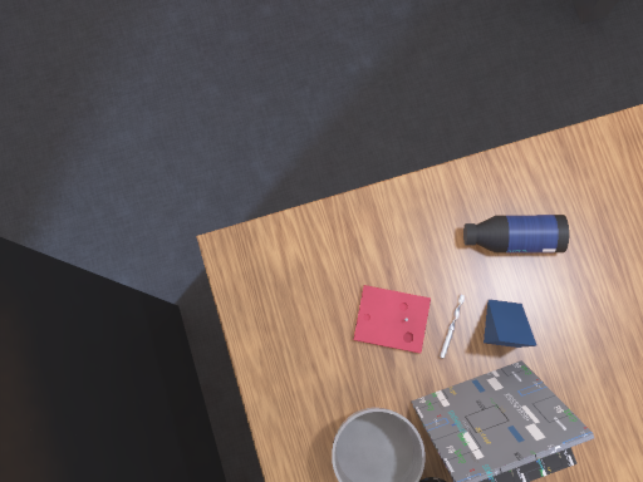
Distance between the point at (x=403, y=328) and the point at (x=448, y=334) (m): 0.063 metres
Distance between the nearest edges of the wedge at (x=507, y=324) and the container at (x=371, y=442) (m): 0.149 metres
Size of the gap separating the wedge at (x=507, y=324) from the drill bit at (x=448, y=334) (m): 0.032 metres
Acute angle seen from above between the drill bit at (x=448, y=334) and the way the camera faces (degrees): 24 degrees
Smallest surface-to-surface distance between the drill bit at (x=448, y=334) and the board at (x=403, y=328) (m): 0.025 metres
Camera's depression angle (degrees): 81 degrees
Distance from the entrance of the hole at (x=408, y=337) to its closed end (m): 0.008 metres
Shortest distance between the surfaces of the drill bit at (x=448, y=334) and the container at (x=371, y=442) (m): 0.096 metres
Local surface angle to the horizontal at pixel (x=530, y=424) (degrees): 66 degrees
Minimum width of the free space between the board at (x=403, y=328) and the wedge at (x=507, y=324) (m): 0.080 metres
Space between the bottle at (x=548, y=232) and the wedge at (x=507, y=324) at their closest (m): 0.065 metres
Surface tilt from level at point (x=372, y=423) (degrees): 0 degrees
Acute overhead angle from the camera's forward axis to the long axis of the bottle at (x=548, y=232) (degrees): 86 degrees
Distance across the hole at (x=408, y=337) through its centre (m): 0.015 metres
